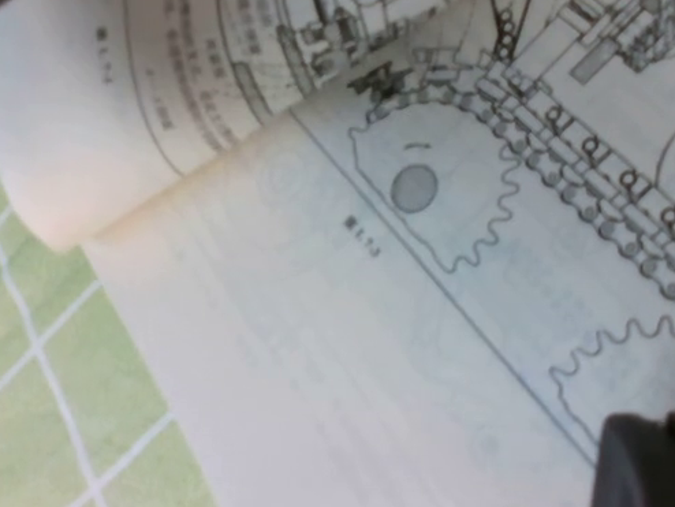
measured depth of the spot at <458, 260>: 6 inches
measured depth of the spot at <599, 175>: 6 inches
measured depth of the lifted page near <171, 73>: 7 inches
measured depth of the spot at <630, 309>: 5 inches
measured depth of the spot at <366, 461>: 6 inches
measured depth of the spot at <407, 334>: 6 inches
